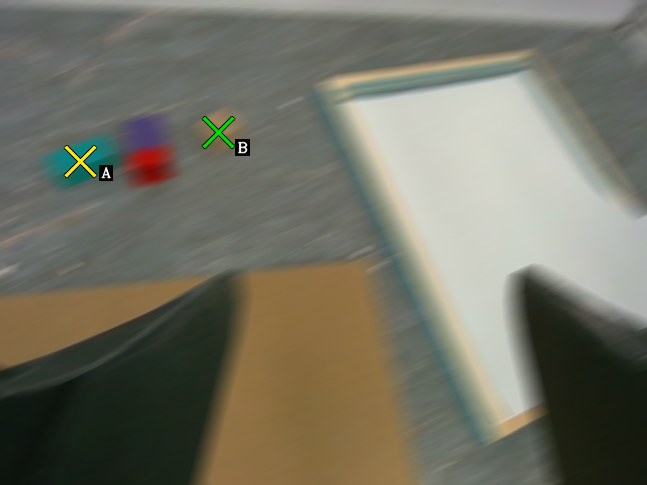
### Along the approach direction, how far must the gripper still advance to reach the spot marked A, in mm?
approx. 241 mm

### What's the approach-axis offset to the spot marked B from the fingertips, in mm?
approx. 300 mm

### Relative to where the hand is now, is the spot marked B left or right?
left

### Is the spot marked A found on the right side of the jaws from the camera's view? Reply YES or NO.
NO

